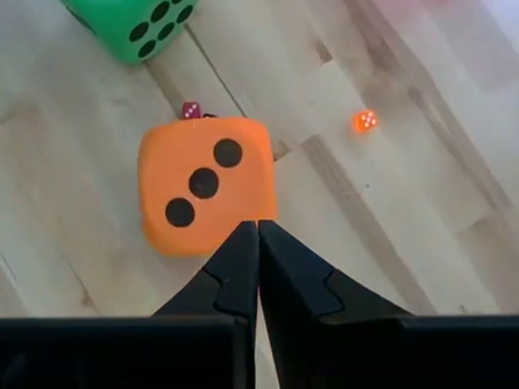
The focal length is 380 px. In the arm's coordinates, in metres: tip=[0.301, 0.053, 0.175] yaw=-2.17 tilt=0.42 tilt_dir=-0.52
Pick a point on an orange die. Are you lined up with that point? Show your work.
Orange die: at (205, 168)
Going straight down, the gripper lands at: (252, 217)
Gap right in the image ~ -0.029 m
Gap up in the image ~ 0.031 m
Image right, in the arm's axes = (cos(yaw), sin(yaw)) = (cos(-2.17), sin(-2.17)) = (-0.564, -0.826)
Image up, in the arm's axes = (-sin(yaw), cos(yaw)) = (0.826, -0.564)
Move = gap right * image right + gap up * image up = -0.029 * (-0.564, -0.826) + 0.031 * (0.826, -0.564) = (0.042, 0.006) m
Target = tip + move = (0.301, 0.053) + (0.042, 0.006) = (0.343, 0.059) m
Distance to move = sqrt(0.042**2 + 0.006**2) = 0.042 m
Lined up (within 0.02 m)? 0.042 >= 0.02, so no
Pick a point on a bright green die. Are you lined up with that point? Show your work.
Bright green die: at (133, 5)
Going straight down, the gripper lands at: (252, 217)
Gap right in the image ~ -0.073 m
Gap up in the image ~ 0.130 m
Image right, in the arm's axes = (cos(yaw), sin(yaw)) = (cos(-2.17), sin(-2.17)) = (-0.564, -0.826)
Image up, in the arm's axes = (-sin(yaw), cos(yaw)) = (0.826, -0.564)
Move = gap right * image right + gap up * image up = -0.073 * (-0.564, -0.826) + 0.130 * (0.826, -0.564) = (0.149, -0.013) m
Target = tip + move = (0.301, 0.053) + (0.149, -0.013) = (0.450, 0.040) m
Distance to move = sqrt(0.149**2 + (-0.013)**2) = 0.150 m
Lined up (within 0.02 m)? 0.150 >= 0.02, so no
